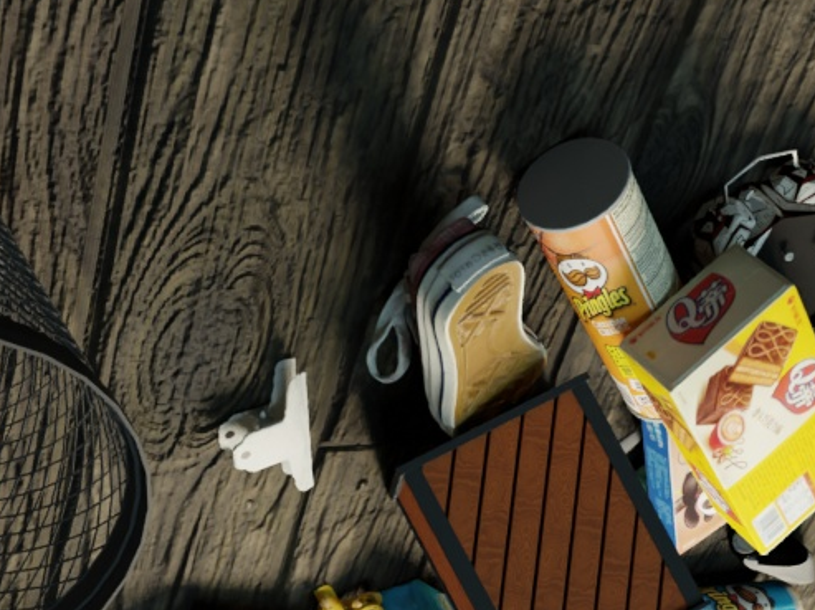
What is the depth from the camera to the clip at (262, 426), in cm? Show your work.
Edge pixels: (295, 359), (296, 488)
Actual size across the line of sight ≈ 8.4 cm
Size in the image = √((296 − 295)² + (488 − 359)²) = 129 px
Focal length ≈ 1520 px
Depth = focal length × actual size / size in the image = 1520 × 8.4 / 129 = 99.0 cm
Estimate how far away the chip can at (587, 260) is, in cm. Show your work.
Edge pixels: (523, 174), (658, 419)
Actual size across the line of sight ≈ 18.9 cm
Size in the image = √((658 − 523)² + (419 − 174)²) = 280 px
Depth = focal length × actual size / size in the image = 1520 × 18.9 / 280 = 102.6 cm
